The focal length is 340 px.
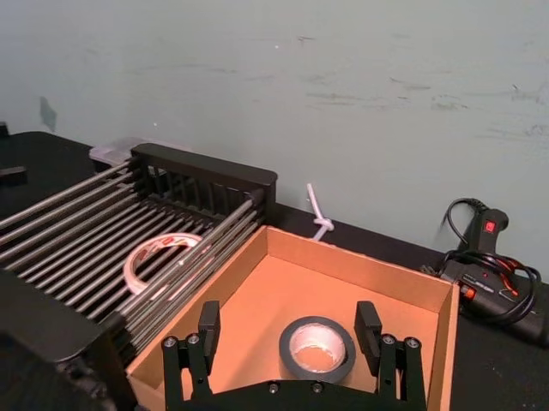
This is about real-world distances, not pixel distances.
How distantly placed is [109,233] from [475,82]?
1.420 feet

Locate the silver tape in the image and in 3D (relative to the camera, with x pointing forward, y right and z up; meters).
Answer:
[317,349], at (0.286, 0.035, -0.119)

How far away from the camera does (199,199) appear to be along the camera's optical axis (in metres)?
0.429

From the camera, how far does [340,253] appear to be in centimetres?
34.2

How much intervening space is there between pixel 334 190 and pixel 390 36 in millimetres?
190

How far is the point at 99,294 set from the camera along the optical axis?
1.078 ft

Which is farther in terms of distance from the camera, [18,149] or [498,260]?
[18,149]

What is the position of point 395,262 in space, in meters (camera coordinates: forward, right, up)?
(0.382, 0.135, -0.059)

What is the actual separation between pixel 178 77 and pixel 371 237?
0.357m

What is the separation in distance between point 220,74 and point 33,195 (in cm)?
35.2

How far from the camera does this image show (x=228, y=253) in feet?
1.097

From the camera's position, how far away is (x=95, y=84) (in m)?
0.605

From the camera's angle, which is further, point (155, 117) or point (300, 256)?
point (155, 117)

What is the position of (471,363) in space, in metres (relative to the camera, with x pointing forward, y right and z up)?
(0.275, 0.160, -0.126)

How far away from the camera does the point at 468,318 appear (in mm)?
311

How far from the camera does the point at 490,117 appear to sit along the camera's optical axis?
1.043 feet

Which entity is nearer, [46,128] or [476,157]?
[476,157]

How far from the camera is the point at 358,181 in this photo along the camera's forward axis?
1.382 feet
